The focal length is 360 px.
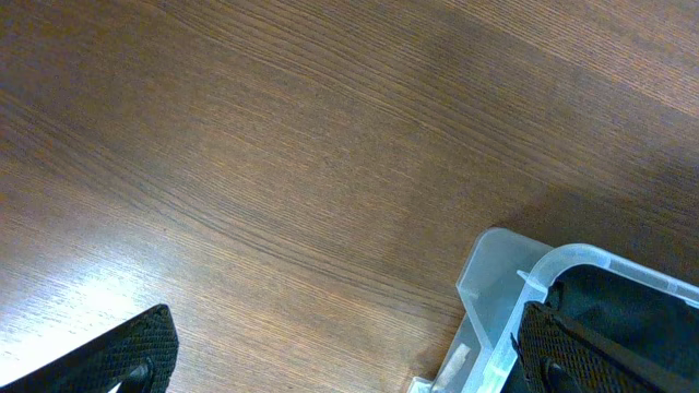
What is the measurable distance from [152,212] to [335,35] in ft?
0.766

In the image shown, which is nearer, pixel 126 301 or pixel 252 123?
pixel 252 123

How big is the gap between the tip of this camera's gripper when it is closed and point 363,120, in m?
0.245

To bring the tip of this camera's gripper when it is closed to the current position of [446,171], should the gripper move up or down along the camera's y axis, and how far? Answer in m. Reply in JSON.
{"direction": "up", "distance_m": 0.057}

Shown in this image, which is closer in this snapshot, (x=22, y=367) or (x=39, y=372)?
(x=39, y=372)

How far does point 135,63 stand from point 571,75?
0.386m

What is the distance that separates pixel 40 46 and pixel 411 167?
345mm

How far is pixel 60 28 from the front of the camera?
0.307 metres

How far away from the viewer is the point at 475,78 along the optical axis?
12.28 inches

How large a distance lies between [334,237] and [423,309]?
0.366 feet

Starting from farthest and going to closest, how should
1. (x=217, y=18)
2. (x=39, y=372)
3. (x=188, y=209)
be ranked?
(x=188, y=209)
(x=217, y=18)
(x=39, y=372)

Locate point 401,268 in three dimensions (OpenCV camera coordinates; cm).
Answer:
(4.8, 6.7, 33.8)

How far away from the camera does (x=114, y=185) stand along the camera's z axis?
0.327 m

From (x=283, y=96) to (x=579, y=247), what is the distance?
0.823ft

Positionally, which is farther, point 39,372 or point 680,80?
point 680,80

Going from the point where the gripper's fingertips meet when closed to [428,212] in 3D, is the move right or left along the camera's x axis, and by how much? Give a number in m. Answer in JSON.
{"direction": "right", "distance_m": 0.073}

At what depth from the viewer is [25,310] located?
34.6cm

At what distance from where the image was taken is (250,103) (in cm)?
31.6

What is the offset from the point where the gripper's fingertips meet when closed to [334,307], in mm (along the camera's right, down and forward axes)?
(-14, 73, 249)

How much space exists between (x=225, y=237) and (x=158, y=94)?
0.142 m

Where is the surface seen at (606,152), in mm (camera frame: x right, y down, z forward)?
(234, -41, 321)

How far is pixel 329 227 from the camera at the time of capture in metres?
0.332

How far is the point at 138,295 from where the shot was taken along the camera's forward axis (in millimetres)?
343

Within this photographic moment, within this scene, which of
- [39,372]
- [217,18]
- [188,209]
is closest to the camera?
[39,372]

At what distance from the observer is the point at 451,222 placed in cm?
33.1

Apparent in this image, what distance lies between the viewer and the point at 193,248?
33.6 centimetres

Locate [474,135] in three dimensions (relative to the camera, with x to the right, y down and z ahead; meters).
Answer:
(0.112, -0.055, 0.319)
